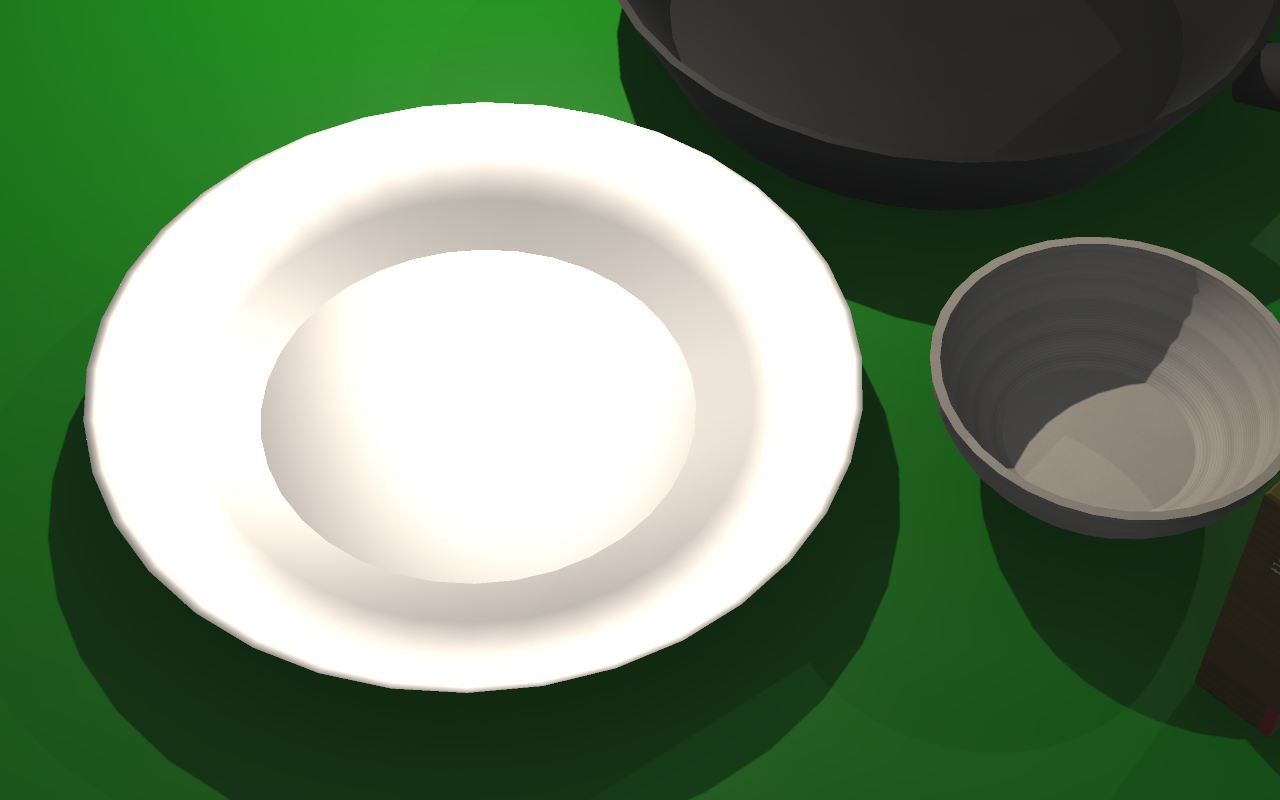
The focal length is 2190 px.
Q: What is the depth value of the plate located at [473, 397]?
A: 67.4 centimeters
Q: How far back from the lens is the bowl located at [1111, 386]?
A: 68.0 centimeters
Q: Judging by depth only, is the spot at [1129, 17] nearer to the viewer than the spot at [400, 769]?
A: No
Q: How far away does the spot at [1145, 607] sit from the point where this was shot?
A: 63.1 centimeters
Q: I'm trying to figure out if the spot at [296, 659] or the spot at [505, 140] is closer to the camera. Which?
A: The spot at [296, 659]
Q: From the camera, how far is the spot at [865, 110]?
A: 76.1 centimeters
Q: distance from camera to the spot at [675, 33]?
A: 78.6 centimeters
